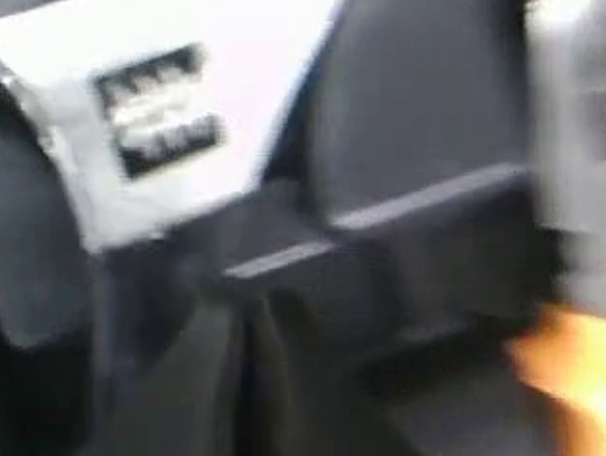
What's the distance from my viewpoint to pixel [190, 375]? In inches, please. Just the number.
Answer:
3.7
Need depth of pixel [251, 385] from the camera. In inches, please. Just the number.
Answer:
4.0
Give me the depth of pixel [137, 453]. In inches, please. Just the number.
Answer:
3.1
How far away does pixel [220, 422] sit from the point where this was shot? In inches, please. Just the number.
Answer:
3.4
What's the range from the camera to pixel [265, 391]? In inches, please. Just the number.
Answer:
3.8
